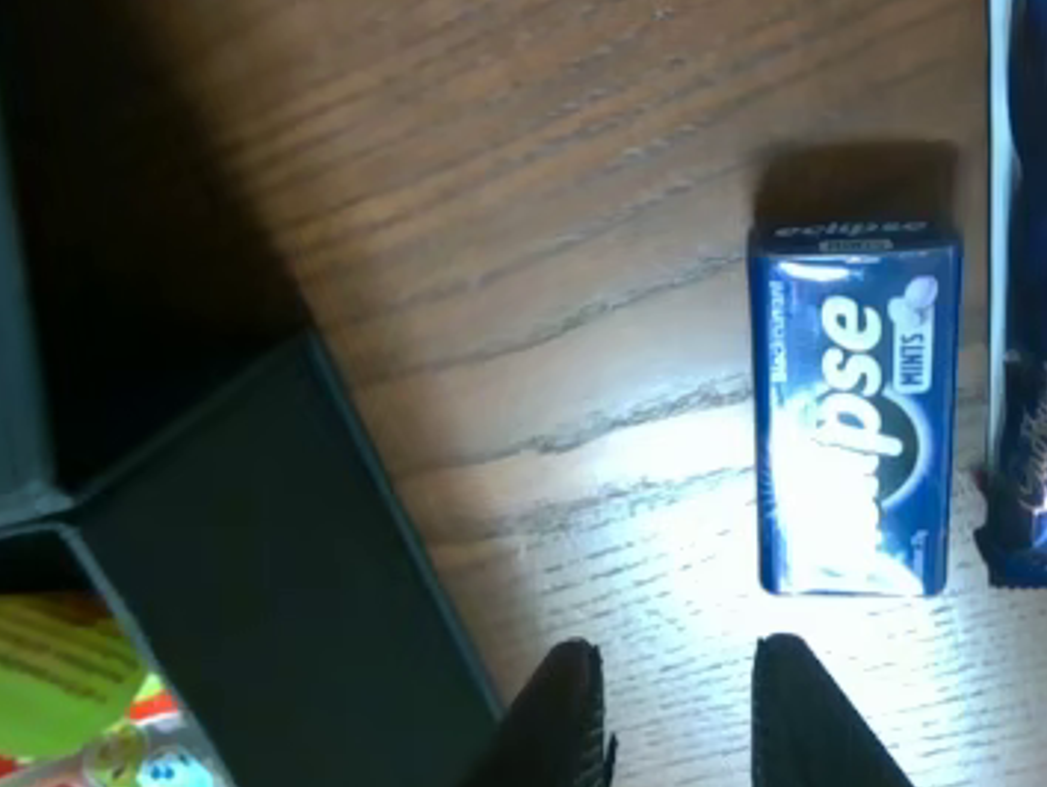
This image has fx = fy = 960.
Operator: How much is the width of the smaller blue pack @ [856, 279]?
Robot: 4 cm
